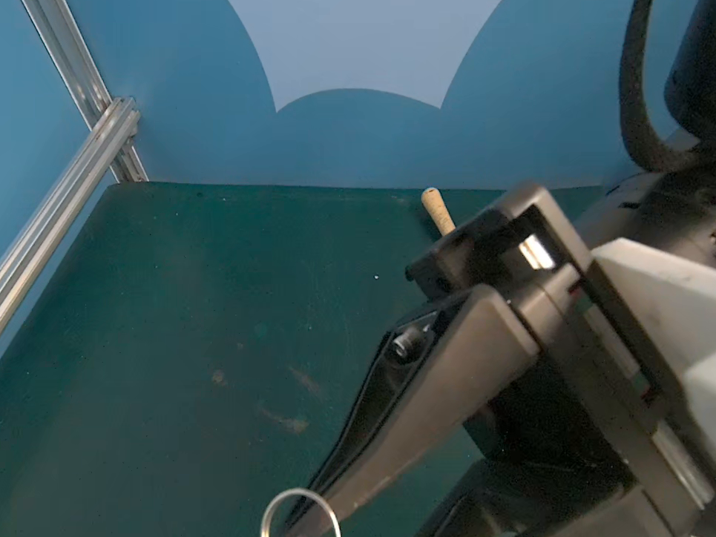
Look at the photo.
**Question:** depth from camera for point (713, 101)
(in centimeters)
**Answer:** The camera is 15.9 cm from point (713, 101).

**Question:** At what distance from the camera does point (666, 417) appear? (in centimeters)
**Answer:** Its depth is about 12.7 cm.

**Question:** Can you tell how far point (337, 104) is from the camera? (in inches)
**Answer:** 25.8 in from the camera.

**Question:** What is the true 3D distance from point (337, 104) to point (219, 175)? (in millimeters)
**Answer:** Around 221 mm.

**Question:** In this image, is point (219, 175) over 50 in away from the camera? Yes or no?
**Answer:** no

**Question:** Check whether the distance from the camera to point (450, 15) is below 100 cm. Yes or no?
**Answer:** yes

